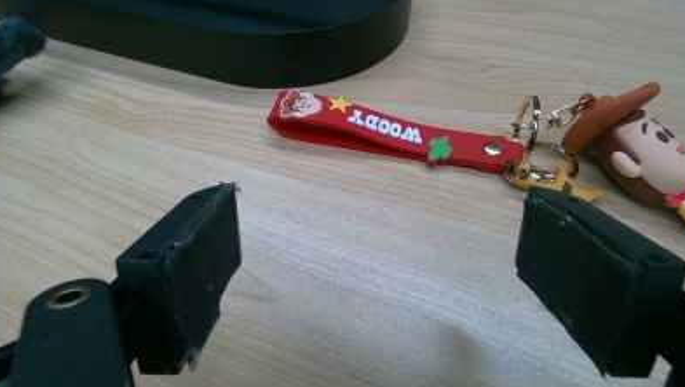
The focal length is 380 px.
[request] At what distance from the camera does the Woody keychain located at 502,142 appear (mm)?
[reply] about 159 mm
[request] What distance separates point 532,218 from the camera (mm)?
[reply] about 87 mm
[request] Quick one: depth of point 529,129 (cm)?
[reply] about 17.3 cm
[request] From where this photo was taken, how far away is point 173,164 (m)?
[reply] about 0.163 m
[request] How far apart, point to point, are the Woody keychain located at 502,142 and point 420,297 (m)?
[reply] about 0.078 m
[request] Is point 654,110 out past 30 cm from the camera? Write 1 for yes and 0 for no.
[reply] 0
